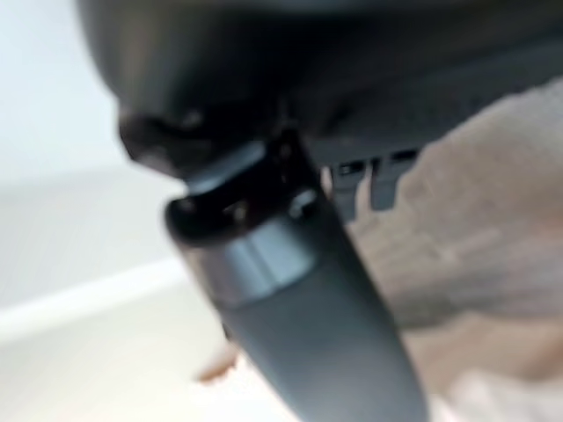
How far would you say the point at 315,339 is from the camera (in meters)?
0.064

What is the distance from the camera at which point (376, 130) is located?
0.077 metres

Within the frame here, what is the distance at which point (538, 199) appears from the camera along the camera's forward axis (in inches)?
21.75

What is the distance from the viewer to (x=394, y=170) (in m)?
0.115

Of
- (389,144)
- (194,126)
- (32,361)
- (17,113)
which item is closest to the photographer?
(194,126)

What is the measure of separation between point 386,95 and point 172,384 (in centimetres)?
195.6

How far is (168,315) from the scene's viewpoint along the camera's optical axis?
1721 mm

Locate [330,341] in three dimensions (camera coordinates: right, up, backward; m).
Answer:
(0.012, -0.030, -0.065)

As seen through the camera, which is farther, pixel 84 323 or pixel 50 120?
pixel 84 323

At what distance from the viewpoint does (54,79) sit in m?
1.066

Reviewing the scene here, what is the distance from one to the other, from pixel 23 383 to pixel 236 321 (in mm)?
2103

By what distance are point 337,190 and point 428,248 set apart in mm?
829

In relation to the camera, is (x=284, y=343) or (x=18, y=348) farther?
(x=18, y=348)

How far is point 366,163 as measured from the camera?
108mm

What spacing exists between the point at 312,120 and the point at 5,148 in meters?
1.670

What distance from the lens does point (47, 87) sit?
42.32 inches

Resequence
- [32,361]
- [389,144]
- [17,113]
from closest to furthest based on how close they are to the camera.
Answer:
[389,144]
[17,113]
[32,361]

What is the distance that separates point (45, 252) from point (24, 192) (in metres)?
0.324

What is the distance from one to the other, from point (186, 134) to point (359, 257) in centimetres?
5.3

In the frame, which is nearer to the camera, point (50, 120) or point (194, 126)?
point (194, 126)

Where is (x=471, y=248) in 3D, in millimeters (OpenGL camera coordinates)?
(504, -75, -706)

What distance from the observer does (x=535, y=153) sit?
1.759 feet

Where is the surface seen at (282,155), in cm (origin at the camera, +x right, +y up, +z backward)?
(0.0, 1.6, -6.4)
